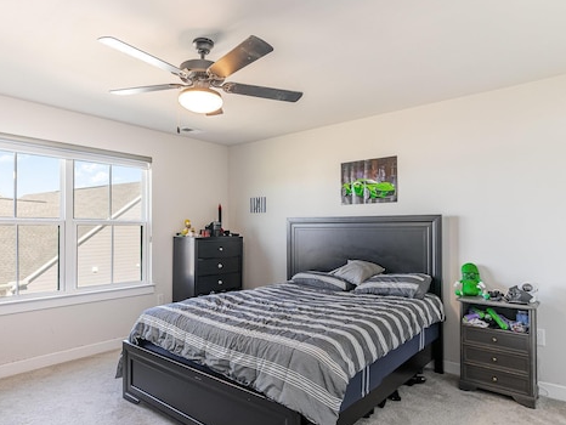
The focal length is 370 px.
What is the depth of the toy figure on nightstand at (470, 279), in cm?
321.7
